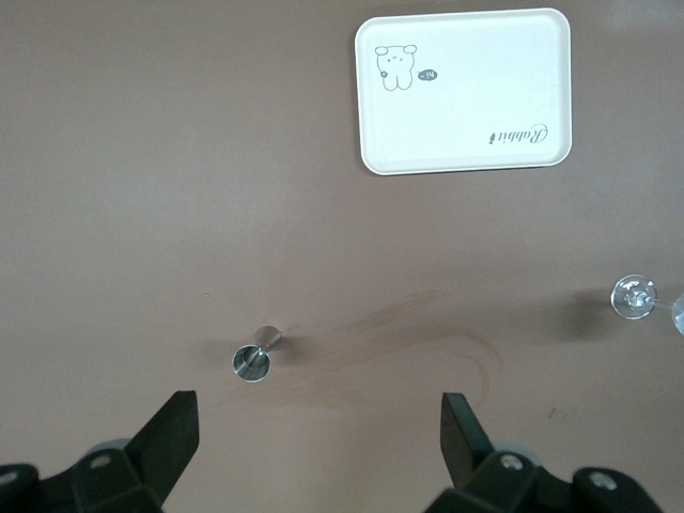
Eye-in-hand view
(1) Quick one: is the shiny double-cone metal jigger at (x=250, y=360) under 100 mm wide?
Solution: yes
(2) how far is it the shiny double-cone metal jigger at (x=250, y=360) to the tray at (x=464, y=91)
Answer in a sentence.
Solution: Between the shiny double-cone metal jigger at (x=250, y=360) and the tray at (x=464, y=91), the distance is 492 mm.
